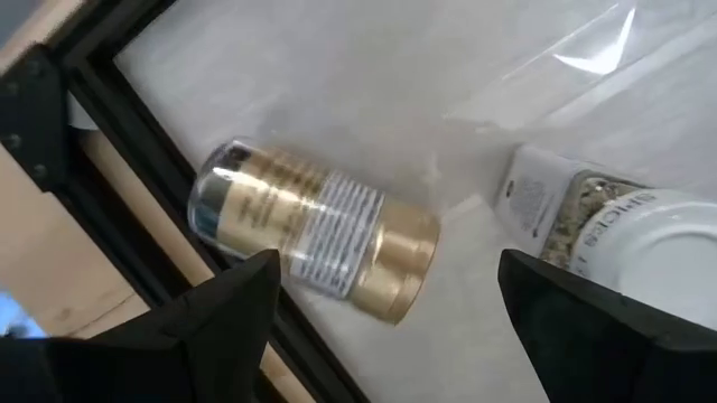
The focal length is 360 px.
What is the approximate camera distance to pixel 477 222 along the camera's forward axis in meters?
0.21

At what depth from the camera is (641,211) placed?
99 millimetres

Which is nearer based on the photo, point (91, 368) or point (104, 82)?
point (91, 368)

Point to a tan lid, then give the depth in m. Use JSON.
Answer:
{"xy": [396, 258], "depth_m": 0.160}

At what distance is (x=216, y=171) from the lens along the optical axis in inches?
6.17

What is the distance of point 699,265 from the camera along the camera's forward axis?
97 millimetres

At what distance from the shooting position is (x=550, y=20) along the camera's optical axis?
179mm

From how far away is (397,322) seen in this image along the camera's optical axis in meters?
0.17

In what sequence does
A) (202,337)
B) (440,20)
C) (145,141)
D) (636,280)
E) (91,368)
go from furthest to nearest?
(145,141), (440,20), (636,280), (202,337), (91,368)

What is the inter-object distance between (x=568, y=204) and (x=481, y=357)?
15.3 centimetres

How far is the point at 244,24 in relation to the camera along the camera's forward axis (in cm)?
19.7

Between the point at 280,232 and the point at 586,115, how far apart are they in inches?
6.60

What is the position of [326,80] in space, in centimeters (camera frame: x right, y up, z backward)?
(-1.9, 6.9, -20.1)

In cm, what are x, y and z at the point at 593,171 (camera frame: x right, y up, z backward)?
(8.4, 1.2, -12.9)

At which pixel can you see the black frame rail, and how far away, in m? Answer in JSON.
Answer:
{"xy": [134, 146], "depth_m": 0.208}

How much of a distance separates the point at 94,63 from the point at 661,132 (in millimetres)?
308

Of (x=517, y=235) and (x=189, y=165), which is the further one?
(x=189, y=165)

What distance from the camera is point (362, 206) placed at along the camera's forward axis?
162 mm

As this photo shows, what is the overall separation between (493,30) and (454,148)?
0.06m
